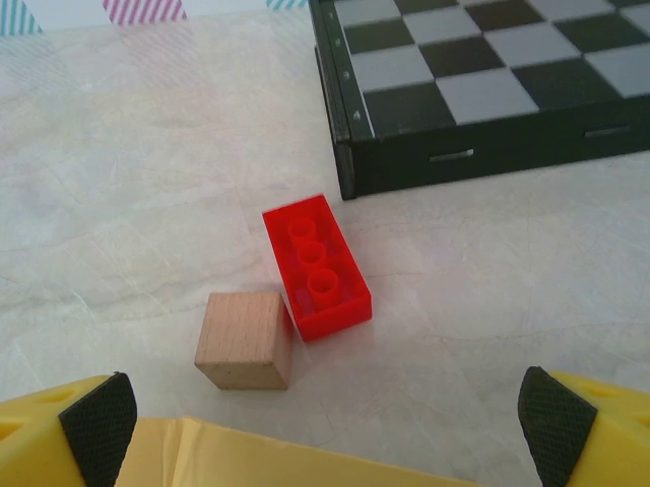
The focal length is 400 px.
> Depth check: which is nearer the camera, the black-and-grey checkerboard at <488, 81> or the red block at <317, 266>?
red block
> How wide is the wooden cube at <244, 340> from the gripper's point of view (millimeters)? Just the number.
37
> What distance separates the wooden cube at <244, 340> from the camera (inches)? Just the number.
5.8
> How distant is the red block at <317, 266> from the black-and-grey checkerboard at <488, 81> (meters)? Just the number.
0.137
